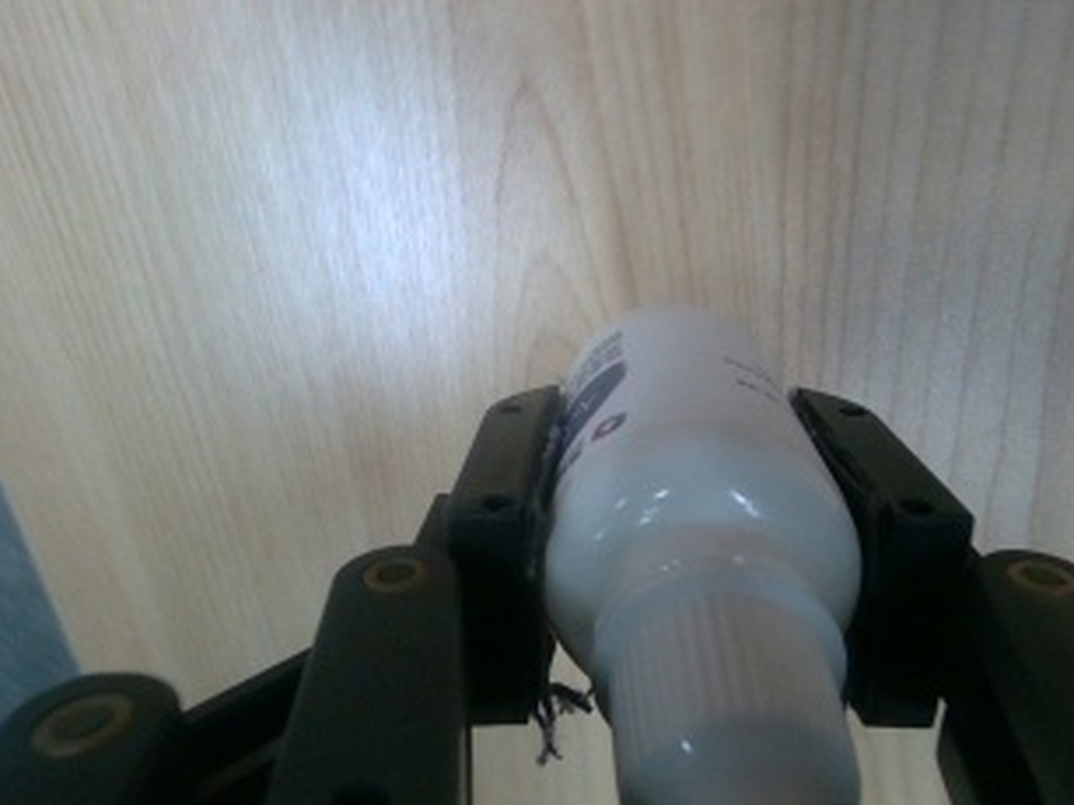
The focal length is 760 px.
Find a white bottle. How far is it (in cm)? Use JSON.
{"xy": [704, 551], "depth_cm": 6.9}
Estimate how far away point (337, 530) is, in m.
0.170
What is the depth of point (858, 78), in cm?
13.4
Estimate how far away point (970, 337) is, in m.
0.152
